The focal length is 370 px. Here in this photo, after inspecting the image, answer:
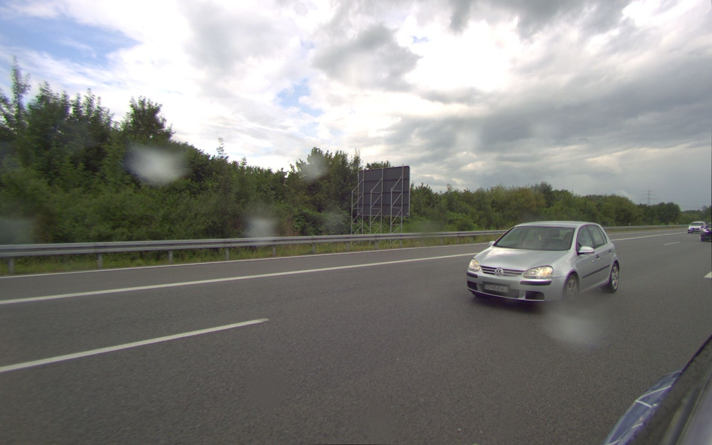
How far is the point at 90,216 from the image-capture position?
44.4 feet

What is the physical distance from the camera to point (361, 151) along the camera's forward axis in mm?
37249

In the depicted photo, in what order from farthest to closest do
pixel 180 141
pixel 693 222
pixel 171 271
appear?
pixel 693 222
pixel 180 141
pixel 171 271

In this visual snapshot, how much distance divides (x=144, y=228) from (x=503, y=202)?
178ft

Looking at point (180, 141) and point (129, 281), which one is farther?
point (180, 141)

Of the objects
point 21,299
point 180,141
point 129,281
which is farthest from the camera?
point 180,141

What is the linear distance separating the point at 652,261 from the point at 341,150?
26.4m

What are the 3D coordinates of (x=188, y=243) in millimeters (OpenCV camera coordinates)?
(-5745, 871, 12985)

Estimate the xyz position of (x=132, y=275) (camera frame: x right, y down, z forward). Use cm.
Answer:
(-550, 138, 923)

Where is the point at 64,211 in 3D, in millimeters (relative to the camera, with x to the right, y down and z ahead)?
(-10493, -221, 13473)

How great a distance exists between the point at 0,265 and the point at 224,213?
7.93m

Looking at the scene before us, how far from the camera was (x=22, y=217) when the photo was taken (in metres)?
11.9

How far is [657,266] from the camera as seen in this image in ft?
38.8

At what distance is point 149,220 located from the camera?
15417 mm

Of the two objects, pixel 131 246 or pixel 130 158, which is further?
pixel 130 158

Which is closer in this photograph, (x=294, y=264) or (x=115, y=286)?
(x=115, y=286)

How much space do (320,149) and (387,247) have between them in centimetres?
3259

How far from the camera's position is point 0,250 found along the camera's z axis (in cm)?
987

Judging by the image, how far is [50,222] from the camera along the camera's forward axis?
13.0m

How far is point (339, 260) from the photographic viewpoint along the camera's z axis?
12878mm

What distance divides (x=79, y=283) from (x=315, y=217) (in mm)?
23555

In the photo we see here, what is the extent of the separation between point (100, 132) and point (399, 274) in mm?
22601

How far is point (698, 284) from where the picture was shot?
8.50 metres
